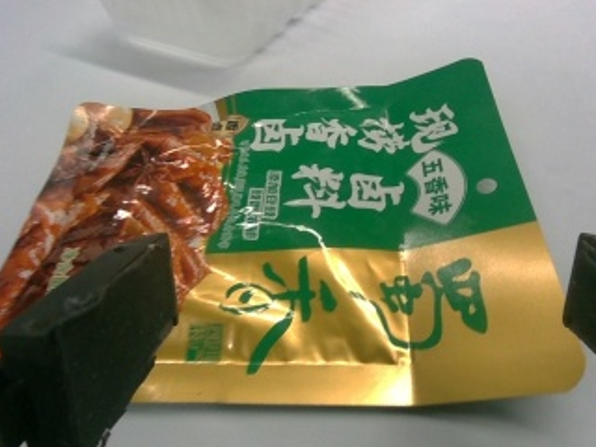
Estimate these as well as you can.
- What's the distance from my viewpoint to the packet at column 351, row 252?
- 16.4 centimeters
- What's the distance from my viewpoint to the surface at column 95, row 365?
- 6.6 centimeters
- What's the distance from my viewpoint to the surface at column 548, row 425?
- 13.1 centimeters
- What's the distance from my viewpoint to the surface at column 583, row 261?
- 7.8 centimeters
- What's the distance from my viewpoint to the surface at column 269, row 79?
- 27.0 centimeters
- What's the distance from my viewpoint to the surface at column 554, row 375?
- 11.5 centimeters
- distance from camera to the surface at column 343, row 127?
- 20.4 centimeters
